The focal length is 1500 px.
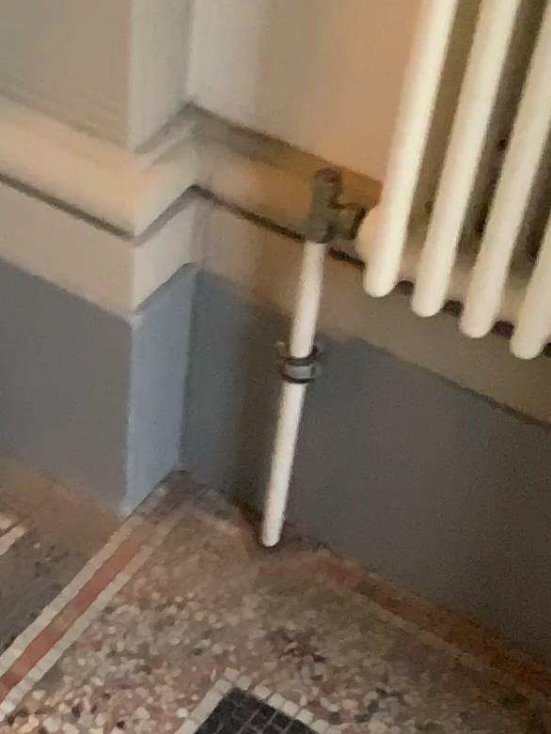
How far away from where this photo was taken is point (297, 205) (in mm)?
1422

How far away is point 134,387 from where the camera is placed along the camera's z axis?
155cm

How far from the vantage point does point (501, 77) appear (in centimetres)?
118

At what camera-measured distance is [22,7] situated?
1404 millimetres

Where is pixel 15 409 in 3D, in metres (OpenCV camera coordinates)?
(-0.29, 0.05, 1.67)

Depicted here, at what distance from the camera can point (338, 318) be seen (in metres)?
1.48

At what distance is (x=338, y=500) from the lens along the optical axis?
1.62 metres

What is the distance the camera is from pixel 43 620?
1.54m

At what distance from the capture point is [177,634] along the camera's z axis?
5.08 feet

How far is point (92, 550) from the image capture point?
162 cm

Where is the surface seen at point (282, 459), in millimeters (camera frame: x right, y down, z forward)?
(8, 98, 1609)
